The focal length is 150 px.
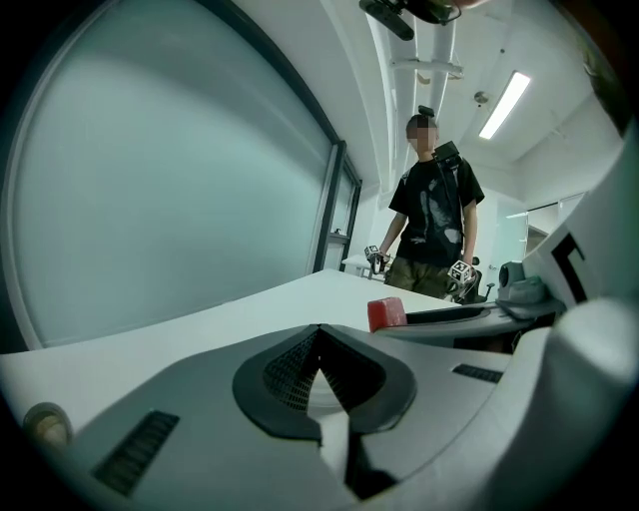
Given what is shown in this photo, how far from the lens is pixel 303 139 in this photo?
2.766 ft

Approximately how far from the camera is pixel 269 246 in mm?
838

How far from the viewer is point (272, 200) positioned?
2.514 ft

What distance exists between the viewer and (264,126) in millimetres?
567

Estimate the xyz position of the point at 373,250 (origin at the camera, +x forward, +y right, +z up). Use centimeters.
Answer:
(93.8, 35.0, 2.3)

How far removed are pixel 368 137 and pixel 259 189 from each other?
3.365 ft

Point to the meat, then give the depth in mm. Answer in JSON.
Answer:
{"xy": [386, 313], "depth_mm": 107}

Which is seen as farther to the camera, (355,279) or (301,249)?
(301,249)

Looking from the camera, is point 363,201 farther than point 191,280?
Yes

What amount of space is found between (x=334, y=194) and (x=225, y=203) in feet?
3.08

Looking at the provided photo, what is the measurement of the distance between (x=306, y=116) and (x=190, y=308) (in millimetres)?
1246

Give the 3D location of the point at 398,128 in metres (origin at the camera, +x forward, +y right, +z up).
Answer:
(1.037, 0.718, 1.138)

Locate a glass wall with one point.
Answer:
[170, 180]

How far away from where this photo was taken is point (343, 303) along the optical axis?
0.39 m

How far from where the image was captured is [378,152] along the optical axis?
152.8cm

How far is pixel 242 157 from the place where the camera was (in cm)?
53.4

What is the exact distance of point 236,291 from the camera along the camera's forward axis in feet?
2.24

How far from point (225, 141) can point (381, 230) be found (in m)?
3.00
